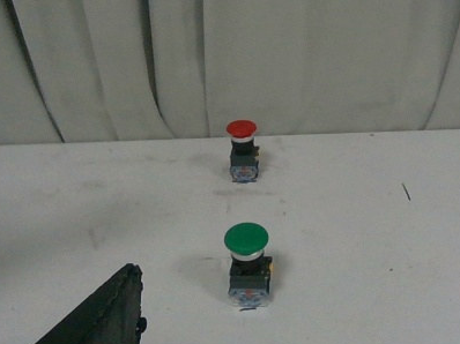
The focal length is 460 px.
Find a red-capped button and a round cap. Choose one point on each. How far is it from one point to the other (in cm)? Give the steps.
Red-capped button: pixel (239, 128), depth ≈ 58.4 cm
Round cap: pixel (246, 238), depth ≈ 39.9 cm
Gap in the image plane ≈ 11.0 cm
Depth gap = 58.4 − 39.9 = 18.5 cm
Total distance = √(gap in the image plane² + depth gap²) = √(11.0² + 18.5²) = 21.5 cm
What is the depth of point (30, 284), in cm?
46.5
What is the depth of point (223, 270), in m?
0.474
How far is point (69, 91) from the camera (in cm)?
66.2
